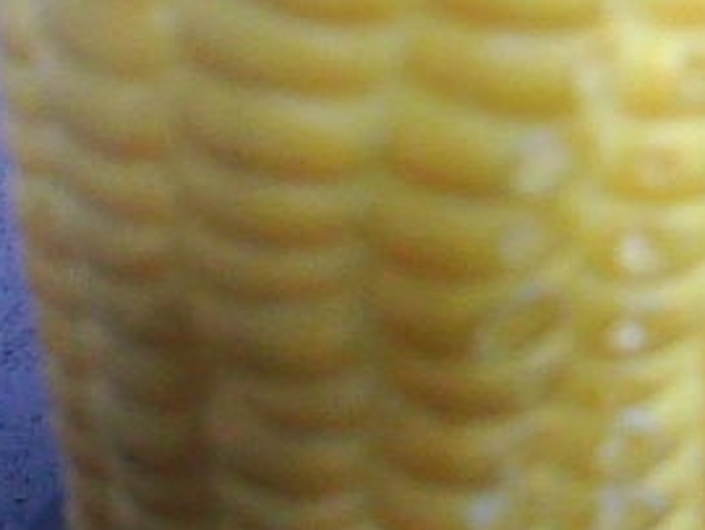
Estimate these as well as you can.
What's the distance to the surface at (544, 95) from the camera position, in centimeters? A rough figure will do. 6 cm
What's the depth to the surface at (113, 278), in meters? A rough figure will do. 0.07 m
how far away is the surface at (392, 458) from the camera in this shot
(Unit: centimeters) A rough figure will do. 7 cm
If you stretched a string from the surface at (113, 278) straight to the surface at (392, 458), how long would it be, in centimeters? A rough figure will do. 2 cm
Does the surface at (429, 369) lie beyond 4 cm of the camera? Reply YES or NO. YES
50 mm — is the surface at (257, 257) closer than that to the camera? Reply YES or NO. NO
